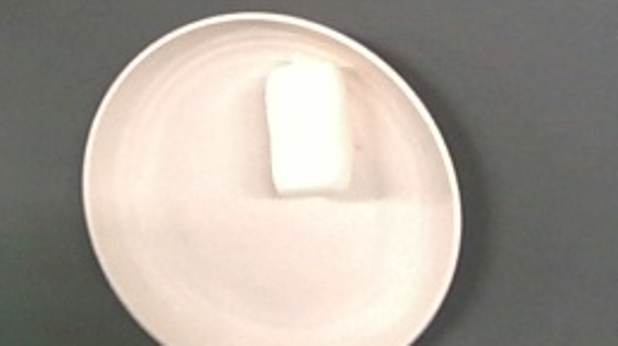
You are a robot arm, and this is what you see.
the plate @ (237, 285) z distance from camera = 19 inches.
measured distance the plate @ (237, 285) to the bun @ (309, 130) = 5 inches.
